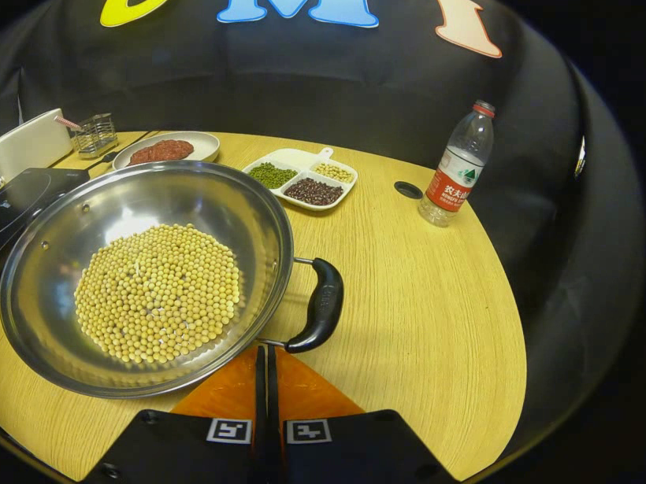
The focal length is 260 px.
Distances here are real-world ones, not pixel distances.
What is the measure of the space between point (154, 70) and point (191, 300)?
0.686 meters

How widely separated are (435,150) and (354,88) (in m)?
0.252

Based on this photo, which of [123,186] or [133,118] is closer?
[123,186]

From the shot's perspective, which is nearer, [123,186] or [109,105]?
[123,186]

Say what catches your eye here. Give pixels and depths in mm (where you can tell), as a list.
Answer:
- table (415,333): 228 mm
- black handle (318,305)

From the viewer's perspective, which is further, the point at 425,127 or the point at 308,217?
the point at 425,127

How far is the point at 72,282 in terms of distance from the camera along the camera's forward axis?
15.9 centimetres

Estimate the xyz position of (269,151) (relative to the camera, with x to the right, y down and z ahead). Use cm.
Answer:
(-10.2, -21.3, 48.3)

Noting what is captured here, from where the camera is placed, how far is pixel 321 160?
1.437ft

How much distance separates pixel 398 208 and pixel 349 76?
0.355 meters

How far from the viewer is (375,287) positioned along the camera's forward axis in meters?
0.264

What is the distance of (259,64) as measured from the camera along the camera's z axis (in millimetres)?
426

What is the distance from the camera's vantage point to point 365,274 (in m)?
0.276

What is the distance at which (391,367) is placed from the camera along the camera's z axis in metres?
0.195

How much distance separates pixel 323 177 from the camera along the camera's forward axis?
0.388 m

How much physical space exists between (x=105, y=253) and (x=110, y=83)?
70.6cm

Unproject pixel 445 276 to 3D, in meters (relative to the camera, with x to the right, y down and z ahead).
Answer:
(0.160, 0.048, 0.298)

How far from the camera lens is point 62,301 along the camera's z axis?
13.7 centimetres
